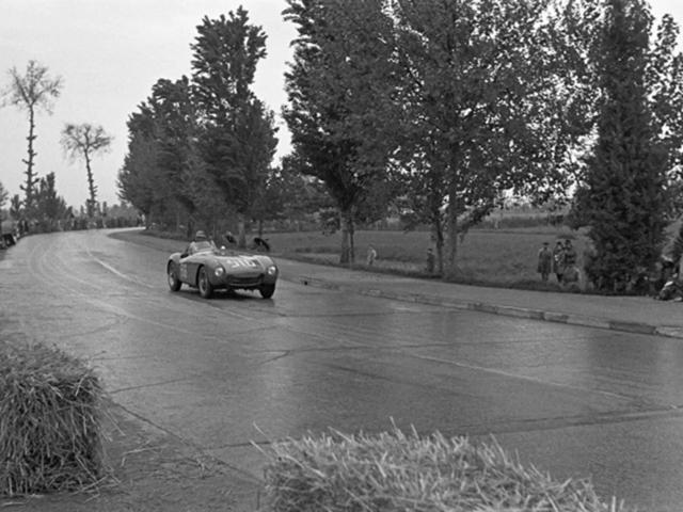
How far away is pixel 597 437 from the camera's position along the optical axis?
649cm

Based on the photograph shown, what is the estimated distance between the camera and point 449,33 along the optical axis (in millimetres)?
22312

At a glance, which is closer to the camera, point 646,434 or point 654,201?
point 646,434

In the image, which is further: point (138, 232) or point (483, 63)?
point (138, 232)

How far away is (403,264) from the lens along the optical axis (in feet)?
135

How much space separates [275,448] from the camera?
2875mm

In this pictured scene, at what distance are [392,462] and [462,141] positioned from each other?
817 inches

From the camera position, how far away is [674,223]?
71.5 feet

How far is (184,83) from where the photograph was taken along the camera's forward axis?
61.8 meters

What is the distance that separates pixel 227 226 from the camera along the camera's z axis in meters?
57.2

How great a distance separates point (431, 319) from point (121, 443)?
10033 mm

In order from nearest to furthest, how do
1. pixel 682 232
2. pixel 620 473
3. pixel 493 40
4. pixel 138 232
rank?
pixel 620 473, pixel 682 232, pixel 493 40, pixel 138 232

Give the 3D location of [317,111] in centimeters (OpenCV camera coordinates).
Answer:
(-89, -534, 3033)

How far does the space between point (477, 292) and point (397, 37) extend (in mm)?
7619

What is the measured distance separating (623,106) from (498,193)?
5.49m

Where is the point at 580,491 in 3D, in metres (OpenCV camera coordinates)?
(0.68, 0.67, 2.34)

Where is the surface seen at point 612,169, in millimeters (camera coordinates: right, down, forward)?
(6358, -2044, 19297)

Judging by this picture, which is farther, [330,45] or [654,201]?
[330,45]

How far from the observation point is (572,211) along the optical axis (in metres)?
21.3

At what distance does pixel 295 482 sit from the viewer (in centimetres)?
260

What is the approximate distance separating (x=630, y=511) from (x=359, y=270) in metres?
25.8

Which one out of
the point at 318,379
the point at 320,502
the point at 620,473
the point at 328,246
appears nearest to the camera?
the point at 320,502

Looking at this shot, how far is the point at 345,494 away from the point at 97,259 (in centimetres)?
3256
